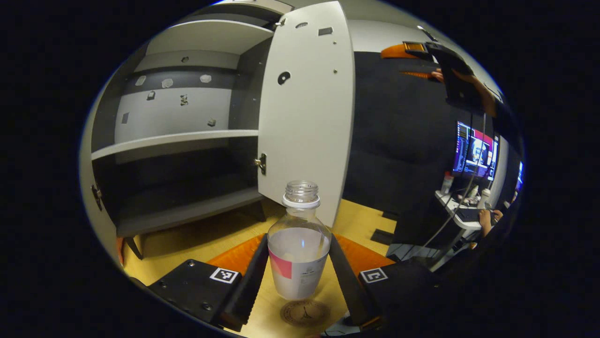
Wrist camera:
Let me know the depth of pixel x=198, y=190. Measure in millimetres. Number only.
354
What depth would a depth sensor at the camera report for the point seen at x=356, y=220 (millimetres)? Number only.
474
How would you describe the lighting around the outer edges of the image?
Very dark, nearly black
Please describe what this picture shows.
A fisheye view shows a gripper with a clear, uncapped bottle between its jaws, in front of an open cabinet with a white door, with a lit screen off to the right.
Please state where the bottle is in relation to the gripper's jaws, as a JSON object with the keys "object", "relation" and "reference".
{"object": "bottle", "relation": "between", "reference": "gripper jaws"}
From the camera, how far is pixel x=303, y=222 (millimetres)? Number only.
115
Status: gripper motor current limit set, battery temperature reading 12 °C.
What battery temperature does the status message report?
The reported battery temperature is 12 °C.
